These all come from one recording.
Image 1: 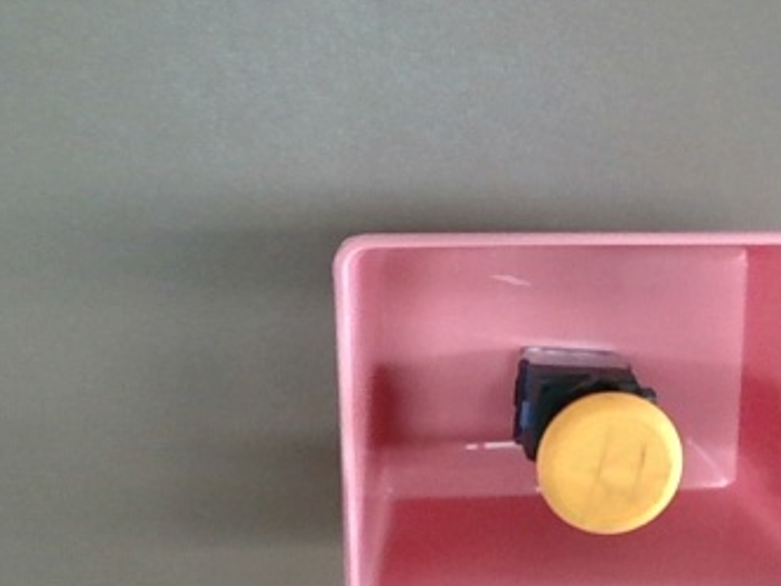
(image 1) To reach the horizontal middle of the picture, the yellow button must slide left.
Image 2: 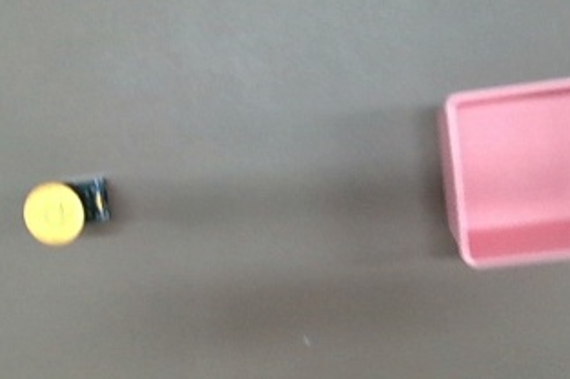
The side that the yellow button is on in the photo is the left.
